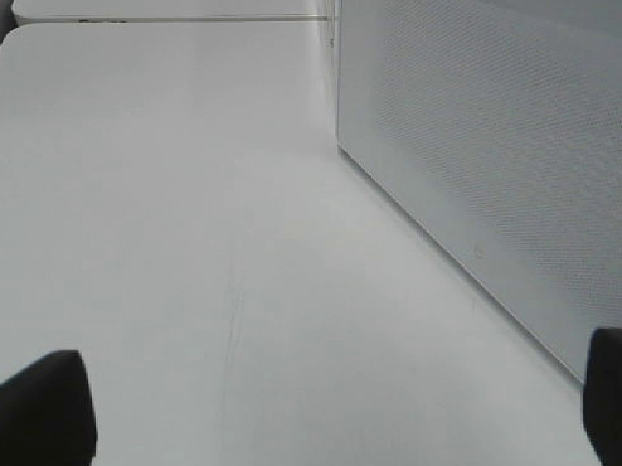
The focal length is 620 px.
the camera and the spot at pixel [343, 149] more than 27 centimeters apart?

Yes

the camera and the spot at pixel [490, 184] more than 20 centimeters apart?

Yes

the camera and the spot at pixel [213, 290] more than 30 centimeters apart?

Yes

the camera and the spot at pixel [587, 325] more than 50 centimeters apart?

No

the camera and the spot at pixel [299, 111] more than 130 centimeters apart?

No

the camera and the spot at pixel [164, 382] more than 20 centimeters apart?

Yes

